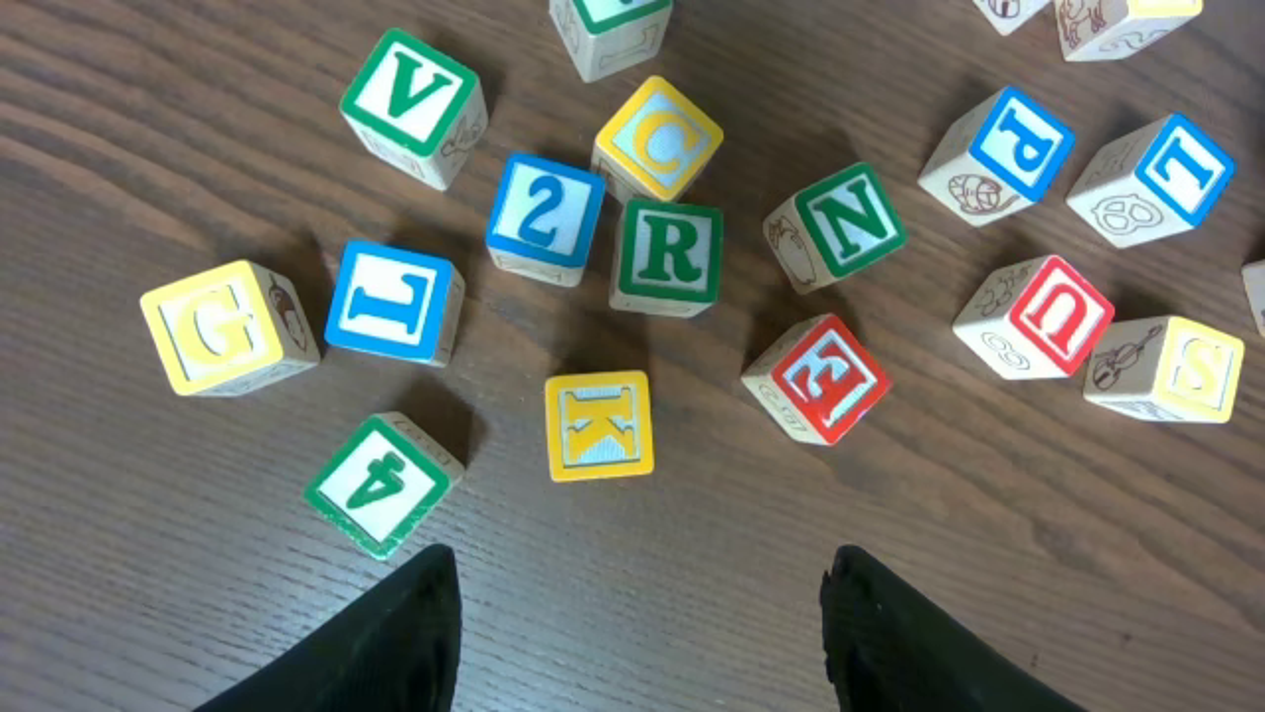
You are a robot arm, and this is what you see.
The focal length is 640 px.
The yellow block at (599,402) is roughly 3.0 cm across.
From the viewpoint of this photo, the yellow block at (599,402) is 18.6 cm away.
